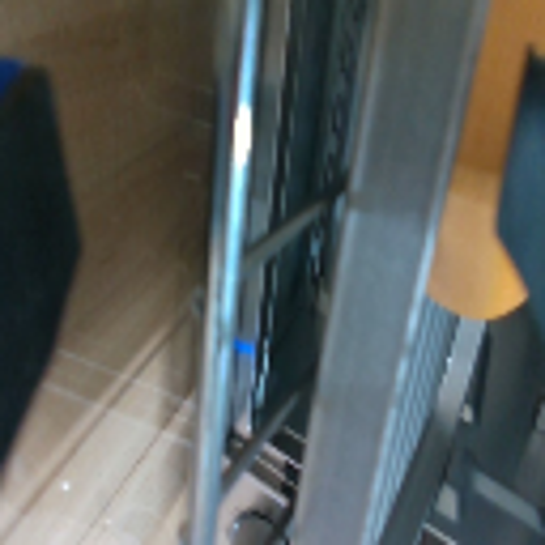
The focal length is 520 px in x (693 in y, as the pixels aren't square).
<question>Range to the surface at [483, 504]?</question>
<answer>9.8 in</answer>
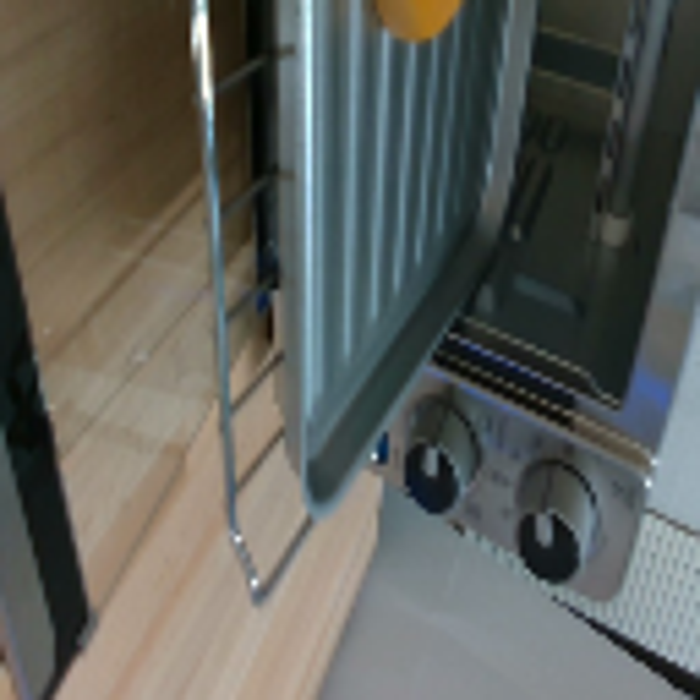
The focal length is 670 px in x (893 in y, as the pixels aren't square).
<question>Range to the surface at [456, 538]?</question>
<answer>31.0 in</answer>
